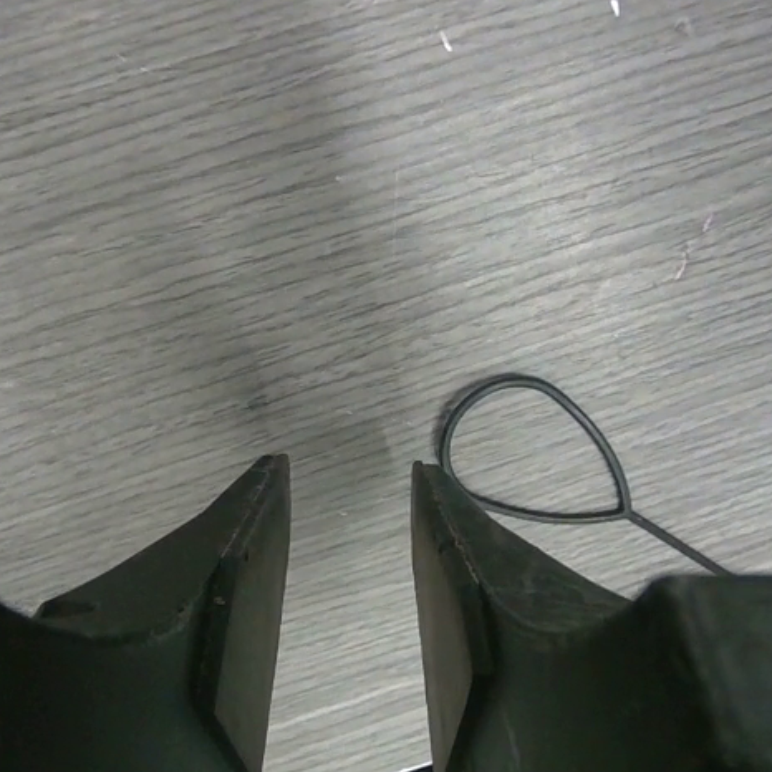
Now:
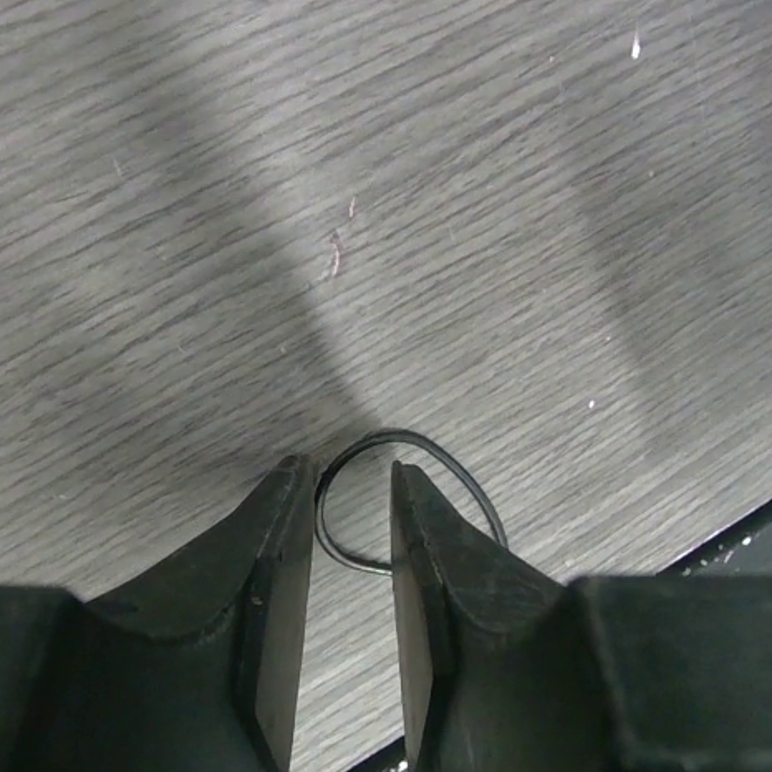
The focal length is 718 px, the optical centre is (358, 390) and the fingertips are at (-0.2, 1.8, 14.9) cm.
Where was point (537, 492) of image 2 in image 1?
out of view
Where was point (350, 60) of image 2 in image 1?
[742, 95]
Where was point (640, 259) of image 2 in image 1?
out of view
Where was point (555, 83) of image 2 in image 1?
out of view
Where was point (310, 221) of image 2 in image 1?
[670, 229]
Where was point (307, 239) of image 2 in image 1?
[663, 244]
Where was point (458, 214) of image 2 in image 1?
out of view
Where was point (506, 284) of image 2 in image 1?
out of view
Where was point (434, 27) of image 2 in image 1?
out of view
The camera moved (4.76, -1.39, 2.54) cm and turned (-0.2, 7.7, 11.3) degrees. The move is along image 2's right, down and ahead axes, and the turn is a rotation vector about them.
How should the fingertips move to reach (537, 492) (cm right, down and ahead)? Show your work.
Same point in image 1: out of view, so can't triangulate
Depth by eye ≈ 17.3 cm
Right of the camera = (x - centre x) · depth / focal length = (537 - 358) · 17.3 / 718 = 4.3 cm
Down from the camera = (y - centre y) · depth / focal length = (492 - 390) · 17.3 / 718 = 2.5 cm
From the fingertips = (right, down, depth) - fingertips = (4.3, 2.5, 17.3) - (-0.2, 1.8, 14.9) = (4.5, 0.7, 2.4) cm
Between the fingers? no
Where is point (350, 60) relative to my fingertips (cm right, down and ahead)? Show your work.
Same point in image 1: (742, 95)
Lens distortion: small
Without the rotation = (742, 95) rotated by (0.2, -7.7, -11.3) degrees = (566, 51)
Shift in x = 566 - 350 = 216 px
Pixels from centre = 566 - 358 = 208 px
Depth = (focal length · move right - pixels from centre · move ahead) / shift = (718 · 4.76 - 208 · 2.54) / 216 = (3417.68 - 528.32) / 216 = 2889.36 / 216 = 13.4 cm
Right of the camera = (x - centre x) · depth / focal length = (350 - 358) · 13.4 / 718 = -0.1 cm
Down from the camera = (y - centre y) · depth / focal length = (60 - 390) · 13.4 / 718 = -6.2 cm
From the fingertips = (right, down, depth) - fingertips = (-0.1, -6.2, 13.4) - (-0.2, 1.8, 14.9) = (0.1, -8.0, -1.5) cm
Between the fingers? no
